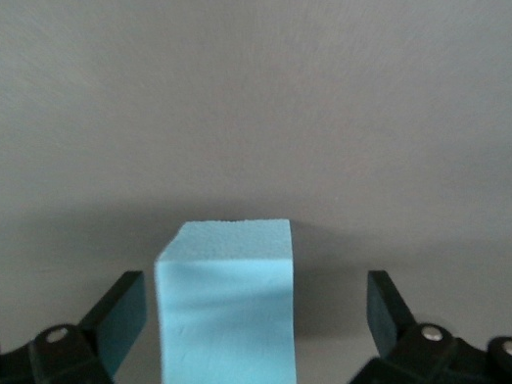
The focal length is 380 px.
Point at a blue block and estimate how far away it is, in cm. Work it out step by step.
Position in the image: (224, 273)
Edges: (159, 305), (292, 301)
Size in pixels = √((292 − 159)² + (305 − 301)²) = 133 px
Real size ≈ 5.2 cm
Distance = focal length × real size / size in pixels = 380 × 5.2 / 133 = 14.9 cm
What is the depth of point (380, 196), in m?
0.217
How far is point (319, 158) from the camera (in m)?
0.214
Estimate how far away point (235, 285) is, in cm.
14.9
